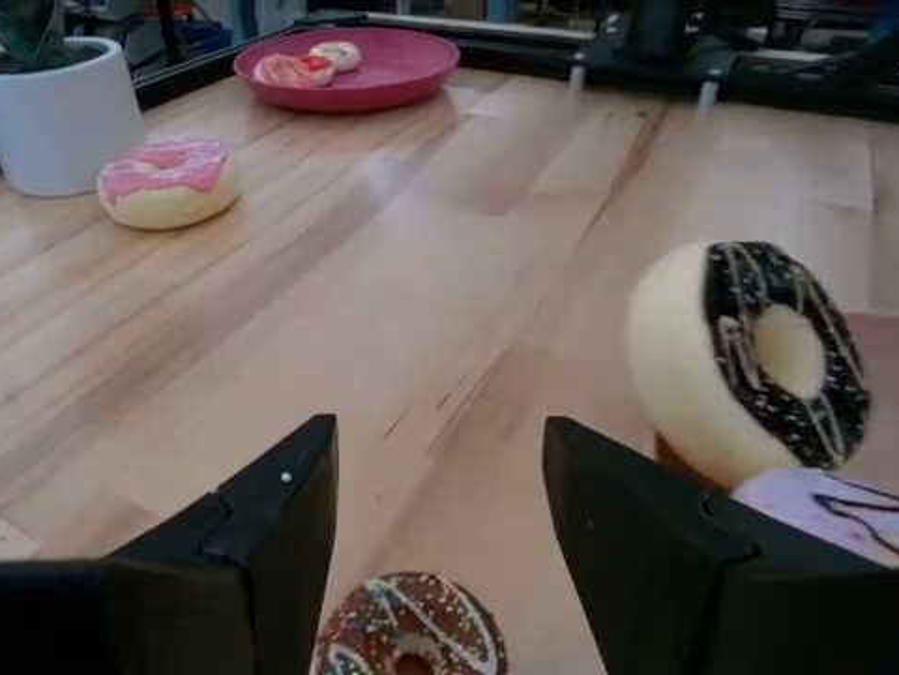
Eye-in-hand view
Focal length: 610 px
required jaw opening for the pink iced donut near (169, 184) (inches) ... 3
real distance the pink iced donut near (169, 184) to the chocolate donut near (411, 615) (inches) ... 11
